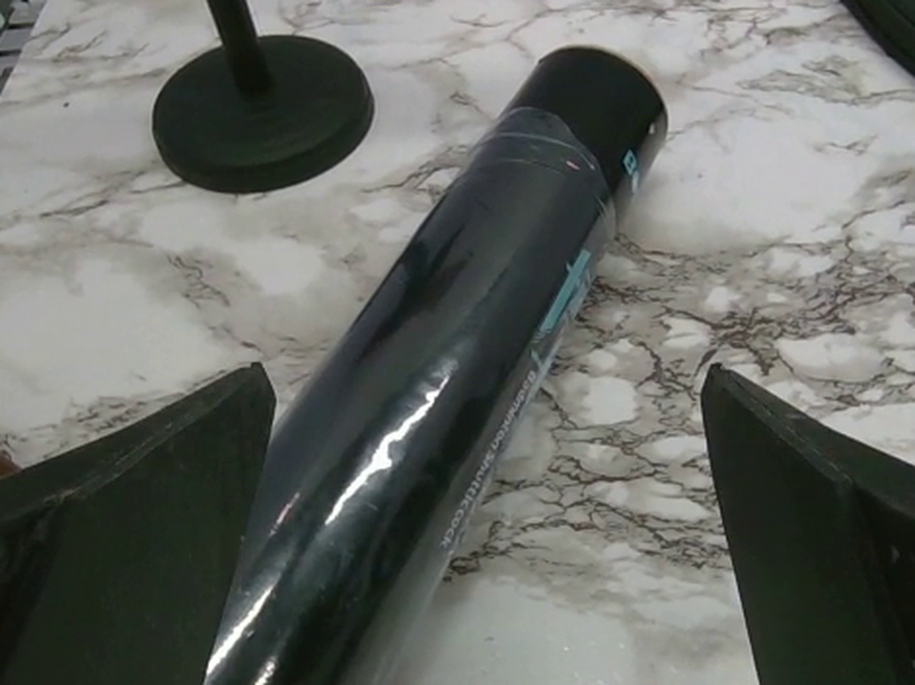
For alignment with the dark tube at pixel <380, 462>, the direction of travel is left.
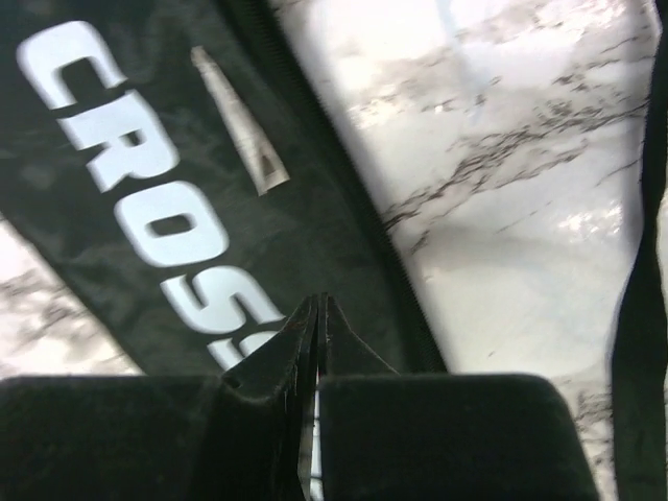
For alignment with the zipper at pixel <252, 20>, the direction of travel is left.
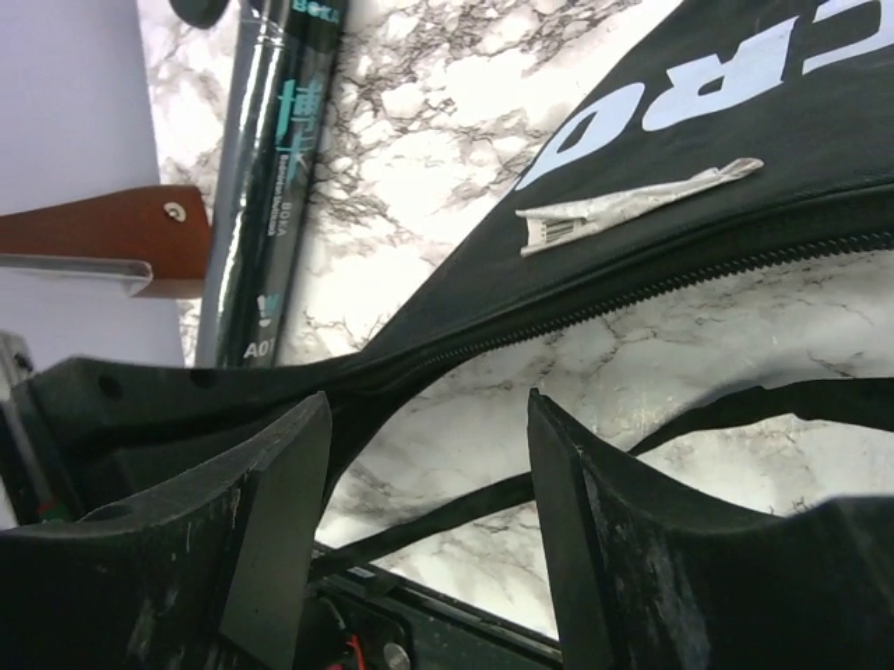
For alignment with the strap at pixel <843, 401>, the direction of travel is right.
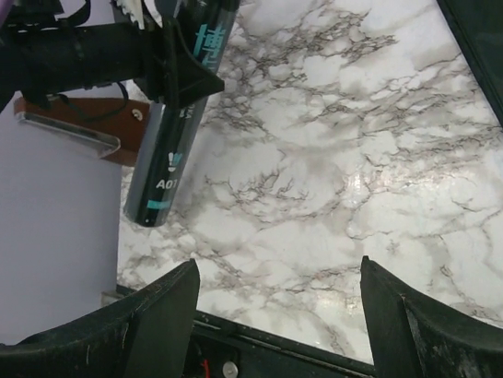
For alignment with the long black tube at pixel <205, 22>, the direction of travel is left.
